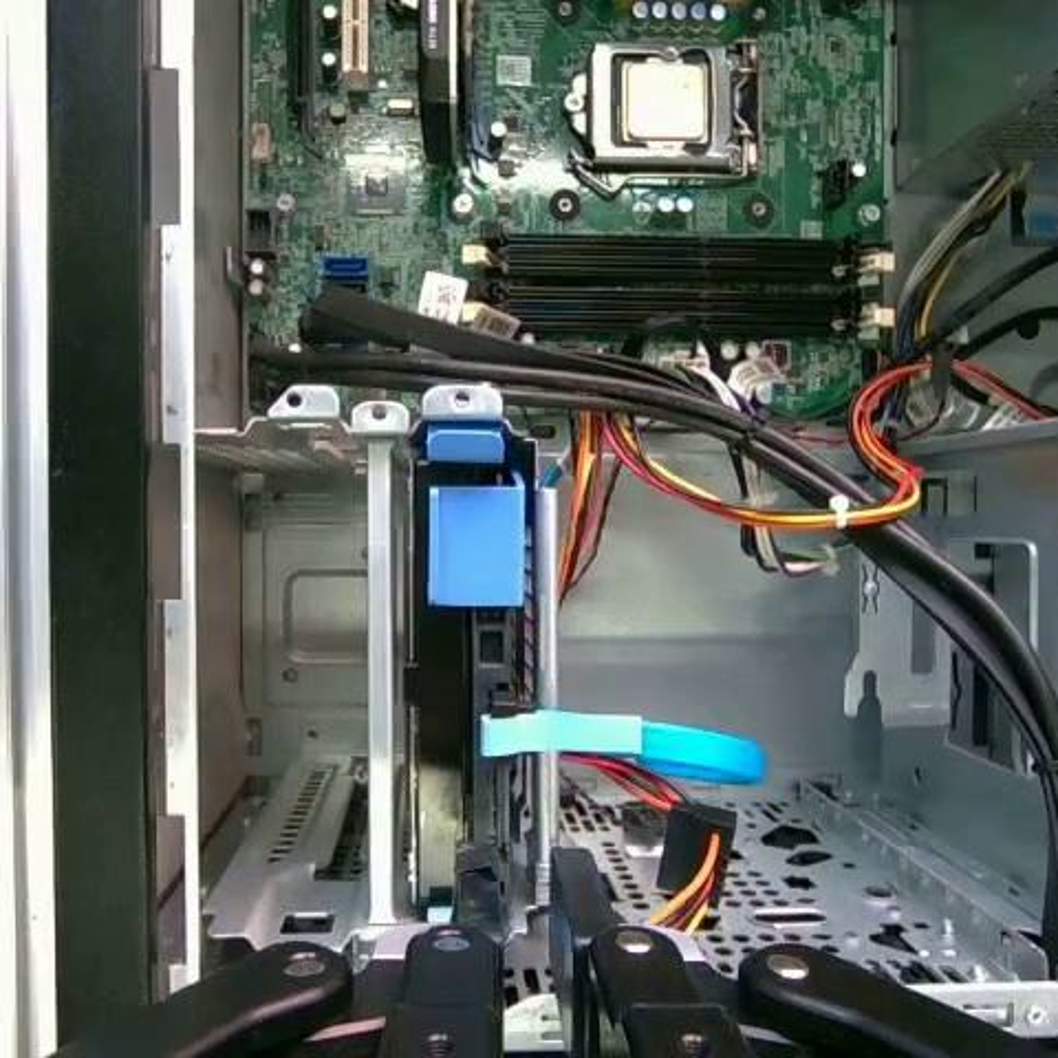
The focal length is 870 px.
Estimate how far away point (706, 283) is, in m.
0.331
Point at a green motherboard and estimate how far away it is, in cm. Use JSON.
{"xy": [344, 181], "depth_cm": 32.7}
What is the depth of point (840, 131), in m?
0.336
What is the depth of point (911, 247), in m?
0.346
